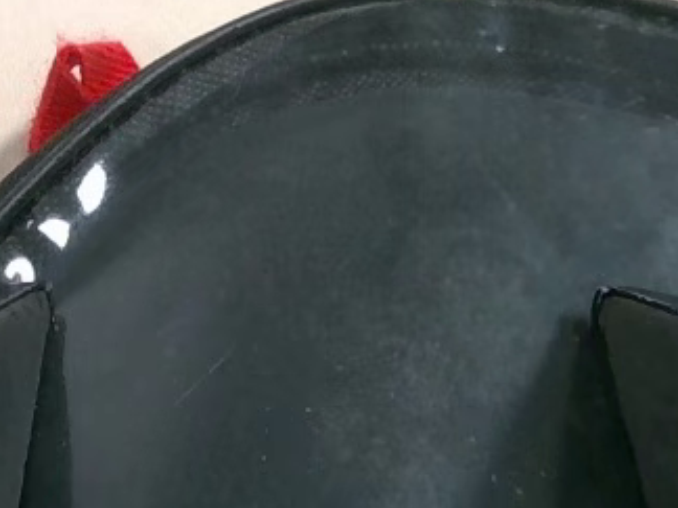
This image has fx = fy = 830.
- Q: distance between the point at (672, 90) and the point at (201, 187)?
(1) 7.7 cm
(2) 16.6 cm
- 1
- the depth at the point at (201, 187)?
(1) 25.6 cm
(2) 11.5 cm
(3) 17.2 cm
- 2
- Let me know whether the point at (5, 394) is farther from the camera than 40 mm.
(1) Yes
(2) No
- 1
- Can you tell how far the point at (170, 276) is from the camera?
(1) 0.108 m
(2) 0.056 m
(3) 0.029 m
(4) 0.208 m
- 1
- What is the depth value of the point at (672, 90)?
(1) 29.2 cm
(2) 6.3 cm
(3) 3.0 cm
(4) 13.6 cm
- 4
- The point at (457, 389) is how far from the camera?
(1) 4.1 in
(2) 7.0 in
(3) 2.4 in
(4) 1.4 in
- 1
